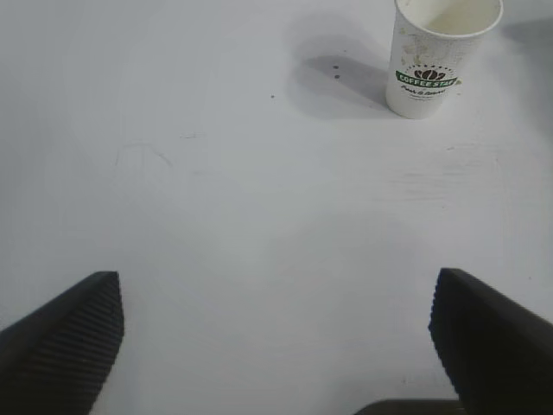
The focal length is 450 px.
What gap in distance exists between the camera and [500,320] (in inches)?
3.63

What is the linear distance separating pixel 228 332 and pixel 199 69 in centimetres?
29.6

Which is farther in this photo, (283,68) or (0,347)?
(283,68)

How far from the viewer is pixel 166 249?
1.305ft

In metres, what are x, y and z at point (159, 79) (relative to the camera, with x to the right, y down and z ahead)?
(-0.137, -0.131, 0.499)

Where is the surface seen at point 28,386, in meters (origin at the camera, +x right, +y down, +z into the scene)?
(-0.045, 0.034, 0.079)

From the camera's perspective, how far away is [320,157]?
445 millimetres

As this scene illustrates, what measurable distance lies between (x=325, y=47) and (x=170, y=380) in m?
0.387

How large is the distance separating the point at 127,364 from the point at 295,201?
196mm

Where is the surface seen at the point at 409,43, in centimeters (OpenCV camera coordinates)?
(11.2, -13.4, 39.4)

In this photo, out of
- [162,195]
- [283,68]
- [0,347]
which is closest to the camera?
[0,347]

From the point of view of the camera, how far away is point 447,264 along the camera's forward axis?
38.9 cm

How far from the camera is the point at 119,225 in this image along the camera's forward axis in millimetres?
410

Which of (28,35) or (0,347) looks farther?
(28,35)

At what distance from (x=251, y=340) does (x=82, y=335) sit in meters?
0.273

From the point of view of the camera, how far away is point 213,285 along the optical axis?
15.00 inches

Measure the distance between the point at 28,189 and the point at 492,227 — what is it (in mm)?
434

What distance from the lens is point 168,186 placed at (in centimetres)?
43.0

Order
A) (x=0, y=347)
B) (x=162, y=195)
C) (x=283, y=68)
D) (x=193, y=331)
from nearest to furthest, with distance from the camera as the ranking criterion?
(x=0, y=347) < (x=193, y=331) < (x=162, y=195) < (x=283, y=68)

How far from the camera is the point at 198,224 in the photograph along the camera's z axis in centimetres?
41.0

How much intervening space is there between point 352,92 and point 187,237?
0.237 meters

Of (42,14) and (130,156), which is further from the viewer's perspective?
(42,14)

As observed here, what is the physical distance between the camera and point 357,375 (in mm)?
345
